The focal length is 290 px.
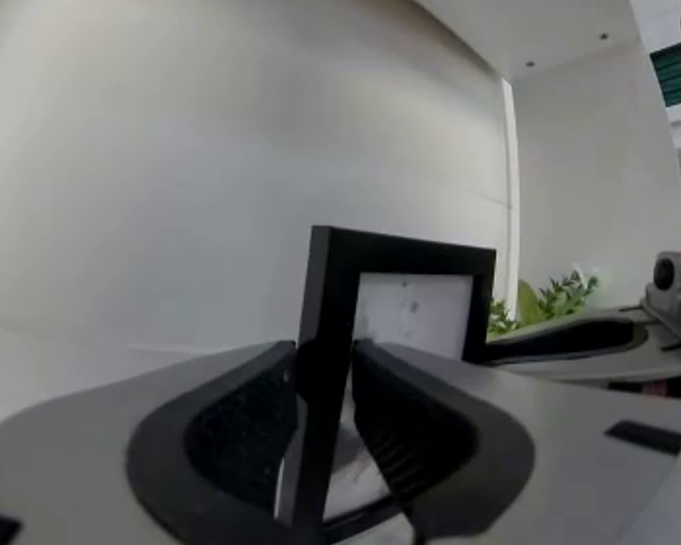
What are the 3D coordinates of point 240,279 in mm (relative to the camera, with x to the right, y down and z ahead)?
(-85, 8, 245)

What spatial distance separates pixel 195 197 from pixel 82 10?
0.214 m

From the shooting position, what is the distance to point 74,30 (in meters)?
0.138

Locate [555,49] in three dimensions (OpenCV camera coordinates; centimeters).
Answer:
(34.8, -32.1, 31.6)

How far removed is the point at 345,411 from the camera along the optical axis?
0.132m

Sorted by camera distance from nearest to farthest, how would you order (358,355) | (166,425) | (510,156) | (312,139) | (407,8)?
(166,425)
(358,355)
(312,139)
(407,8)
(510,156)

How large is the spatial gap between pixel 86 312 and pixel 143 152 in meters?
0.135

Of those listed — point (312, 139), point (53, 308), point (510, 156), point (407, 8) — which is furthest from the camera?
point (510, 156)

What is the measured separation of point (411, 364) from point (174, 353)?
200 mm

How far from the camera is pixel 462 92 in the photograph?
0.384 metres

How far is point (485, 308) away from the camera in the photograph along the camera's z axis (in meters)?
0.167

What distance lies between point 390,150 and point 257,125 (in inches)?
6.19

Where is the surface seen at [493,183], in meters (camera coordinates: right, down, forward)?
(0.247, -0.132, 0.428)

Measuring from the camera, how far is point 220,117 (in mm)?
220

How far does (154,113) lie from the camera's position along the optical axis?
19.1cm

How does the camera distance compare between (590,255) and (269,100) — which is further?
(590,255)

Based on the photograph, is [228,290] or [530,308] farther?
[530,308]

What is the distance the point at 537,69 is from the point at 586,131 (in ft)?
0.469

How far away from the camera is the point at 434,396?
3.22 inches

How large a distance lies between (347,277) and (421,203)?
0.856 ft

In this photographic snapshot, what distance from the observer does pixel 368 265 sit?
0.405ft

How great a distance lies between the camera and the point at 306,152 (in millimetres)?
266

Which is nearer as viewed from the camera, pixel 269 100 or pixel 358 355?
pixel 358 355
